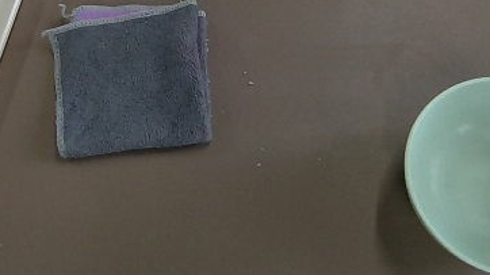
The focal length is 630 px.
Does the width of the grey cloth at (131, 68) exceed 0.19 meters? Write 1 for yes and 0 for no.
0
